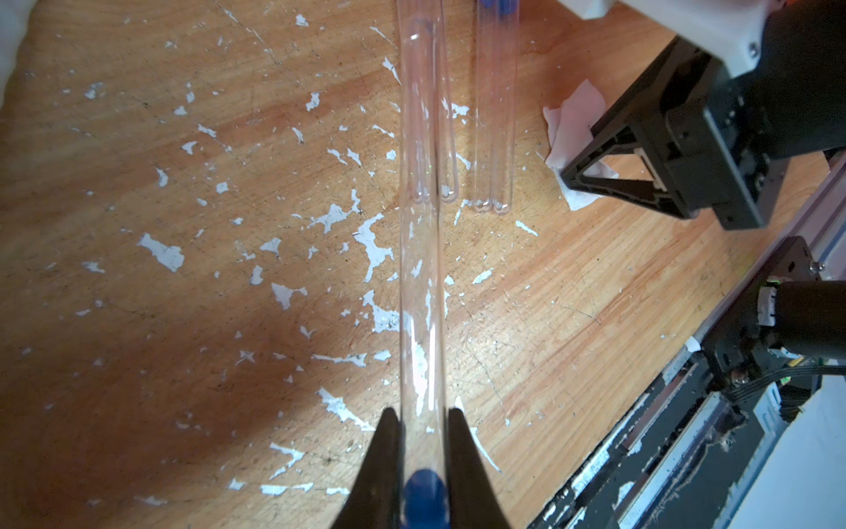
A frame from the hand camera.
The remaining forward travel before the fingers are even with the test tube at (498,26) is 0.198 m.
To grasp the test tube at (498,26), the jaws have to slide right.
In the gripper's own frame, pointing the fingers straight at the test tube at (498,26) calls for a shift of 0.050 m right and 0.130 m up.
